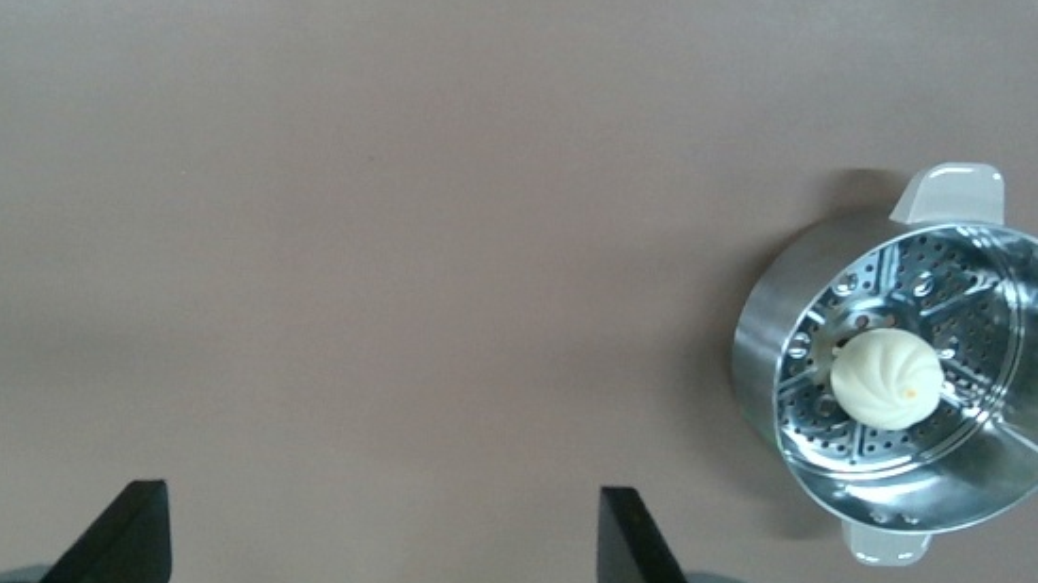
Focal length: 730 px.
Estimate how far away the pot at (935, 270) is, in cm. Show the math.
Actual size ≈ 25.7 cm
Edge pixels: (833, 222), (991, 514)
Apparent size = √((991 − 833)² + (514 − 222)²) = 332 px
Distance = focal length × actual size ÷ apparent size = 730 × 25.7 ÷ 332 = 56.5 cm
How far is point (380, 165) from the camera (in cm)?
55.6
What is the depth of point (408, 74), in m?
0.54
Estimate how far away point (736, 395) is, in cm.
60.1
